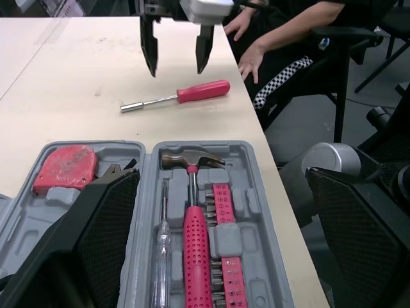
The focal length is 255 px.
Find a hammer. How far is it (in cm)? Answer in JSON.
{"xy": [192, 212], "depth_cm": 23.9}
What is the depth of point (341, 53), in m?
0.85
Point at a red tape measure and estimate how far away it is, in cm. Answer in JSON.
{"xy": [63, 167], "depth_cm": 27.1}
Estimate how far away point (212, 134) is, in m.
0.35
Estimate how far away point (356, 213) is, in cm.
7.0
